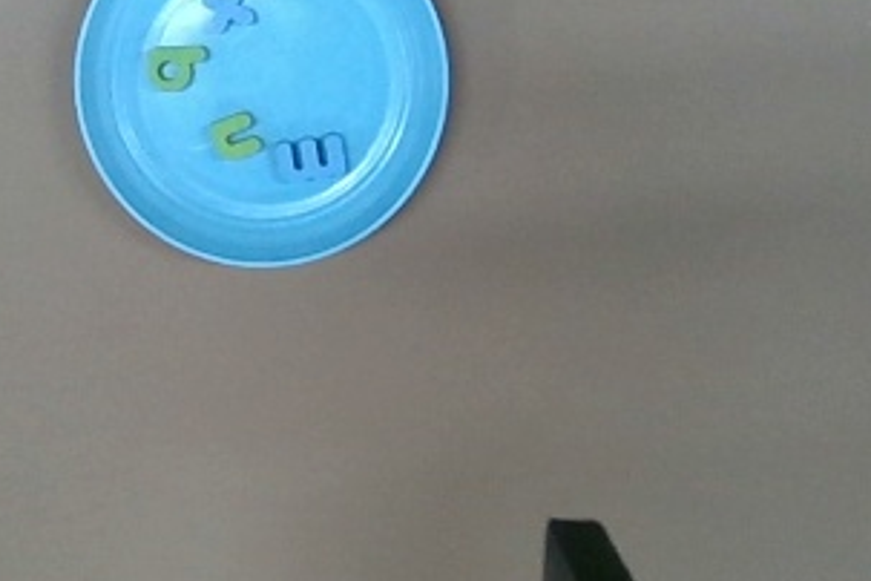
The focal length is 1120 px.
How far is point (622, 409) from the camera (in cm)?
64.9
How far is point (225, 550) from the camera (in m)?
0.665
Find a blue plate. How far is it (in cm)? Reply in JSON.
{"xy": [260, 47], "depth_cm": 61.2}
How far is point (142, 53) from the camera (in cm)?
61.1
